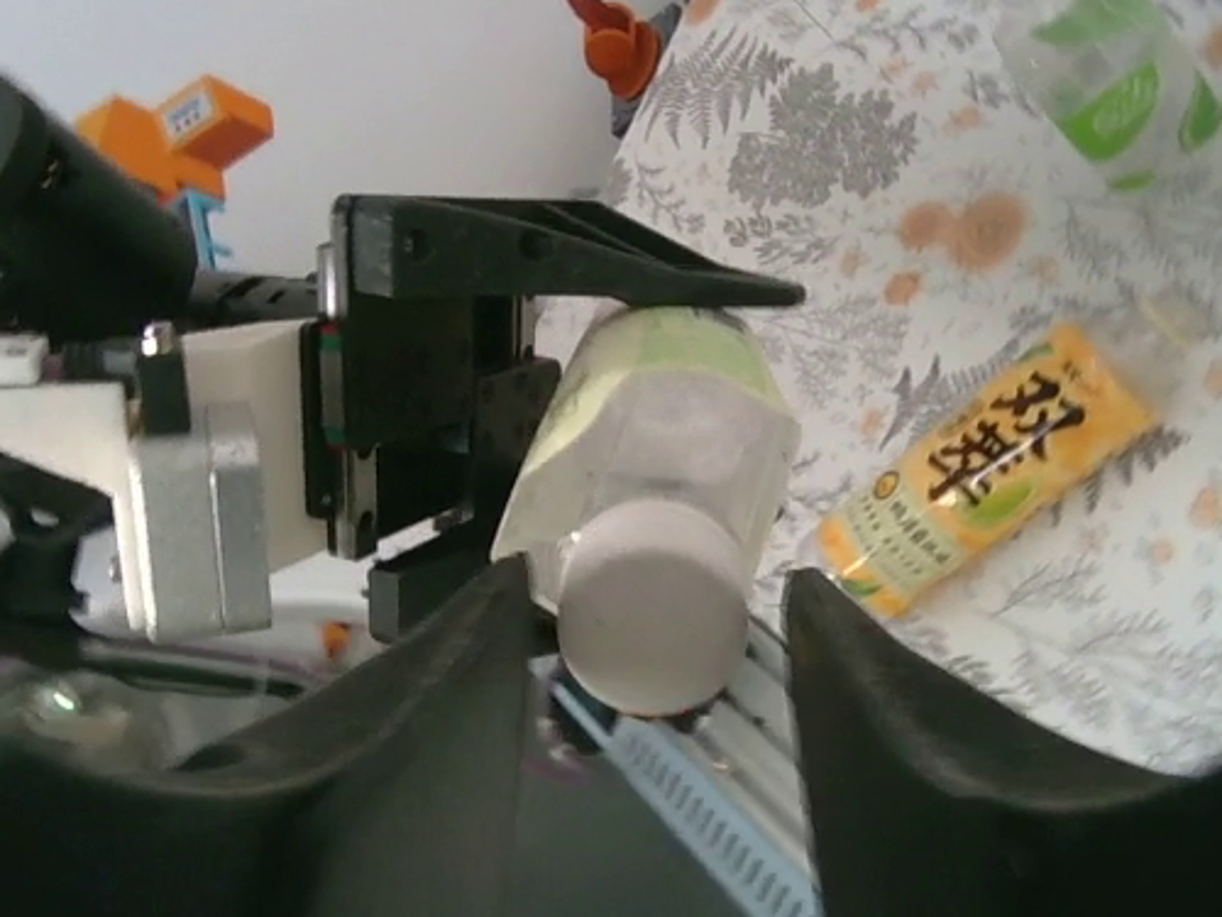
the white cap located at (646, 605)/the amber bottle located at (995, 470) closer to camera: the white cap
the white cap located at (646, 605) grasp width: 28 mm
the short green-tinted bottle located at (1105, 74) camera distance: 386 mm
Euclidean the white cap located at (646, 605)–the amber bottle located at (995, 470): 321 mm
